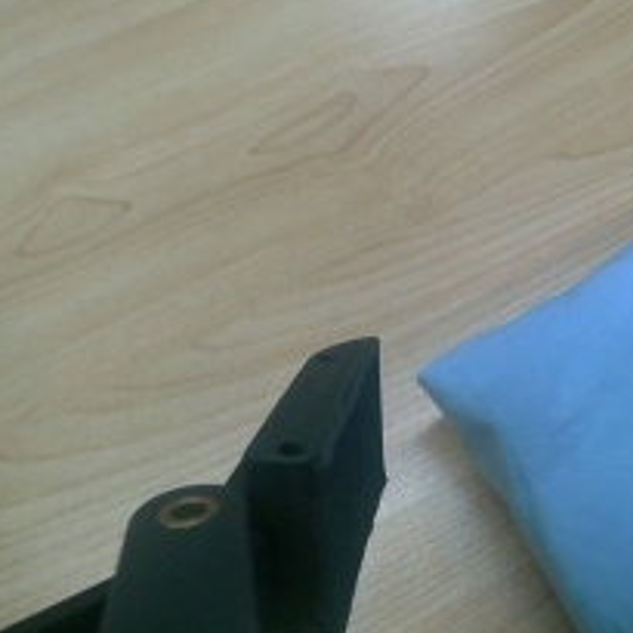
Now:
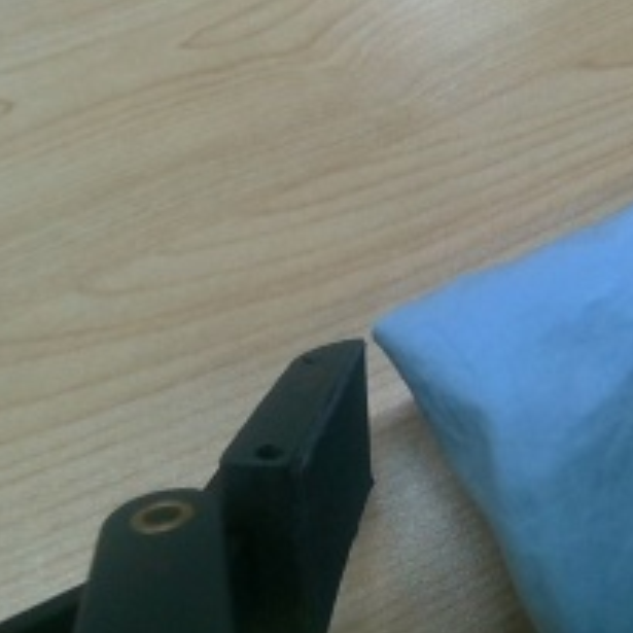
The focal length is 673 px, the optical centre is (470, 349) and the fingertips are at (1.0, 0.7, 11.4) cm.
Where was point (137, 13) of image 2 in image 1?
[215, 126]
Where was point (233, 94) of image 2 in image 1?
[294, 189]
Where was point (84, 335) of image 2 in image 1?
[201, 379]
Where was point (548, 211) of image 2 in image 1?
[536, 274]
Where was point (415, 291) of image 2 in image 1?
[442, 340]
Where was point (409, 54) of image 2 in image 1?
[425, 151]
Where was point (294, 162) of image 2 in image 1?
[345, 242]
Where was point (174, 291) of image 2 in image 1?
[263, 345]
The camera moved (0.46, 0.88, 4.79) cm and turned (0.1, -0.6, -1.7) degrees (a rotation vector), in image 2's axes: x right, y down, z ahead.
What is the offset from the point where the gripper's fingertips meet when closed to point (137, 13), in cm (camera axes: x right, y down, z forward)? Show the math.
In image 1: (215, 126)
Lens distortion: small
Without the rotation = (215, 126) rotated by (-0.1, 0.6, 1.7) degrees = (230, 121)
Shift in y = 121 - 13 = 108 px
Pixels from centre = 121 - 349 = -228 px
Depth = (focal length * move down - pixels from centre * move ahead) / shift = (673 * 0.88 - (-228) * 4.79) / 108 = (592.24 - (-1092.12)) / 108 = 1684.36 / 108 = 15.6 cm
Right of the camera = (x - centre x) * depth / focal length = (137 - 470) * 15.6 / 673 = -7.7 cm
Down from the camera = (y - centre y) * depth / focal length = (13 - 349) * 15.6 / 673 = -7.8 cm
From the fingertips = (right, down, depth) - fingertips = (-7.7, -7.8, 15.6) - (1.0, 0.7, 11.4) = (-8.7, -8.5, 4.2) cm
Between the fingers? no
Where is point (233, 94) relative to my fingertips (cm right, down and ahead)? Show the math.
In image 1: (294, 189)
Lens distortion: small
Without the rotation = (294, 189) rotated by (-0.1, 0.6, 1.7) degrees = (306, 186)
Shift in y = 186 - 94 = 92 px
Pixels from centre = 186 - 349 = -163 px
Depth = (focal length * move down - pixels from centre * move ahead) / shift = (673 * 0.88 - (-163) * 4.79) / 92 = (592.24 - (-780.77)) / 92 = 1373.01 / 92 = 14.9 cm
Right of the camera = (x - centre x) * depth / focal length = (233 - 470) * 14.9 / 673 = -5.2 cm
Down from the camera = (y - centre y) * depth / focal length = (94 - 349) * 14.9 / 673 = -5.6 cm
From the fingertips = (right, down, depth) - fingertips = (-5.2, -5.6, 14.9) - (1.0, 0.7, 11.4) = (-6.2, -6.3, 3.5) cm
Between the fingers? no
